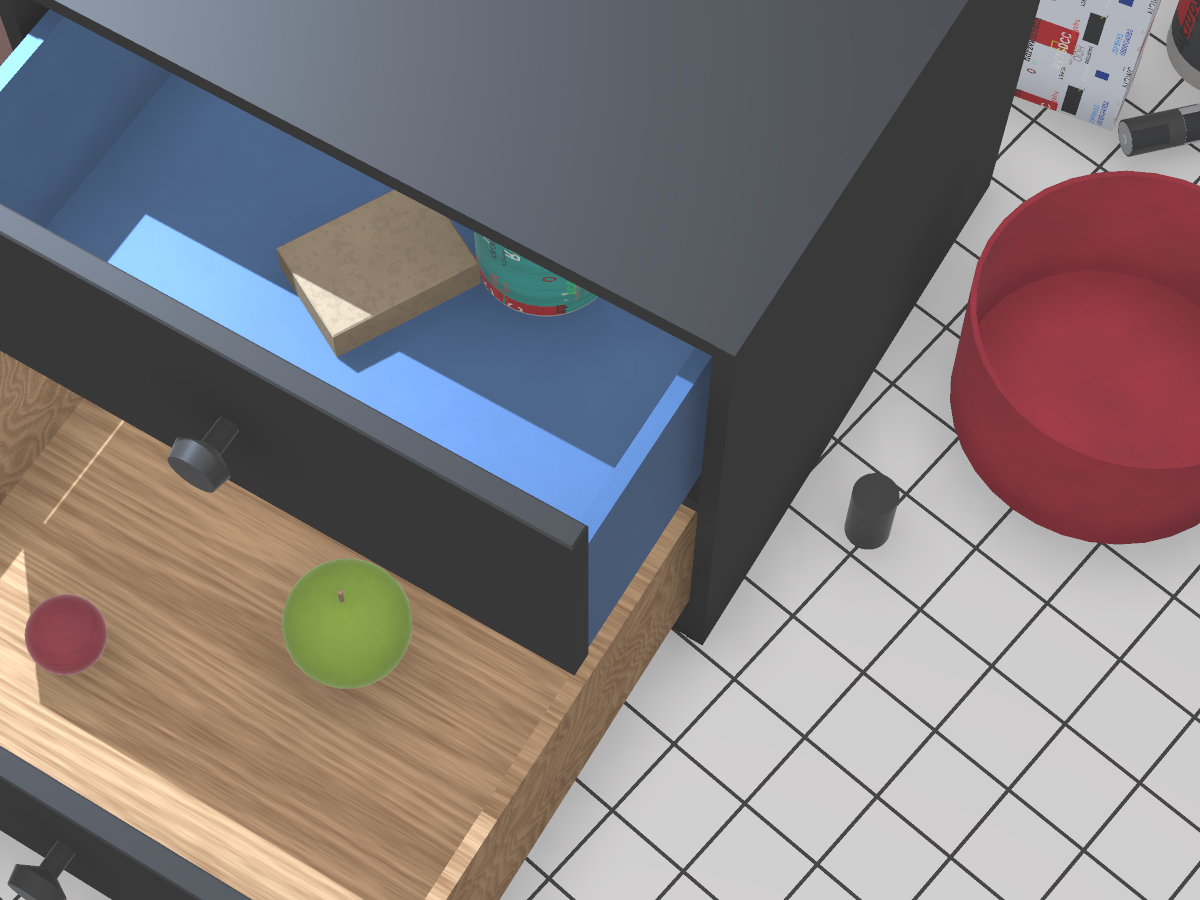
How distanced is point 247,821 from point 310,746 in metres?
0.05

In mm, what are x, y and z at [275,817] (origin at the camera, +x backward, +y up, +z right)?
(-1179, -178, -157)

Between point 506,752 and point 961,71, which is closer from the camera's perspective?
point 961,71

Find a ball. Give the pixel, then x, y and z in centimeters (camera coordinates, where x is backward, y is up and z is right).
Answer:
(65, 634), at (-118.0, -8.9, -25.9)

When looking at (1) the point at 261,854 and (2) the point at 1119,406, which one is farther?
(2) the point at 1119,406

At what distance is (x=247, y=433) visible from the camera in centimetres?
103.0

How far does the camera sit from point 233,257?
1.15 m

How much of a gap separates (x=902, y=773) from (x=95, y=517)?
0.43 meters

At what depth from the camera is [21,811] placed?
3.582ft

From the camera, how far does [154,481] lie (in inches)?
49.56

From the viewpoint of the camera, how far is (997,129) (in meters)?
1.28

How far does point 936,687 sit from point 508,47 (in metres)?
0.41

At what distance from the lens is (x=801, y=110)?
1009mm

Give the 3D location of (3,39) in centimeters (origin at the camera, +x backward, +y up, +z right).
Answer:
(-231.2, 39.0, -56.7)

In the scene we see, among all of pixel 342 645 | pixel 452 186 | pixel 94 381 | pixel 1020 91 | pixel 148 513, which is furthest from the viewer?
pixel 1020 91

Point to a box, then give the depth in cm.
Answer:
(377, 268), 112.0 cm

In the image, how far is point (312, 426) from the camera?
98.0 cm

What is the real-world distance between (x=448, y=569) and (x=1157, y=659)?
40.3cm

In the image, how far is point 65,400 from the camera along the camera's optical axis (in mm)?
1262
